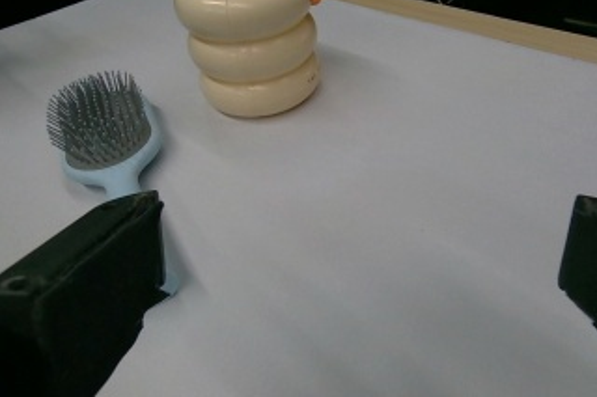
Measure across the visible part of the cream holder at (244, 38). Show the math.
Actual size ≈ 9.6 cm
Edges: (191, 54), (312, 18)
Apparent size = √((312 − 191)² + (54 − 18)²) = 126 px
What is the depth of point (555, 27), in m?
1.308
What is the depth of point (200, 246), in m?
0.242
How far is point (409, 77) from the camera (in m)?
0.354
